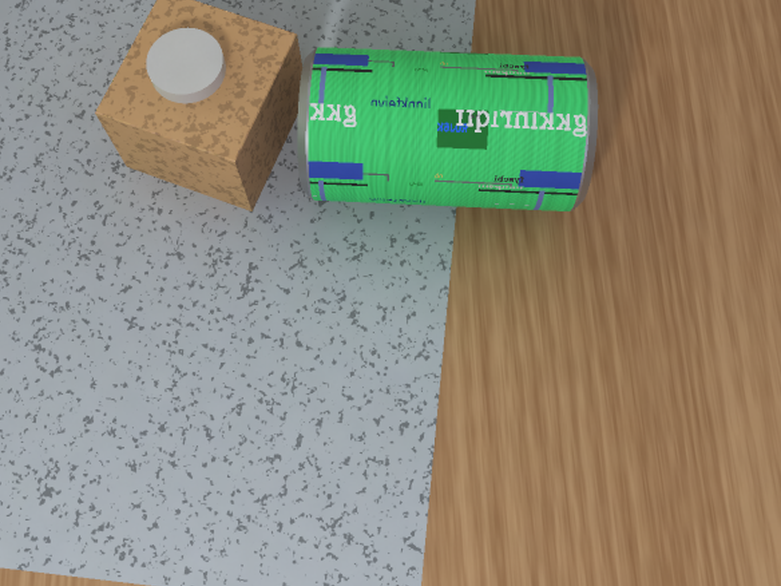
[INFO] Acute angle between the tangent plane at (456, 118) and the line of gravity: 70°
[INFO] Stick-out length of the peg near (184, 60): 0.7 cm
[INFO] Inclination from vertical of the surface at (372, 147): 47°
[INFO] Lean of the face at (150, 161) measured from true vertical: 0°
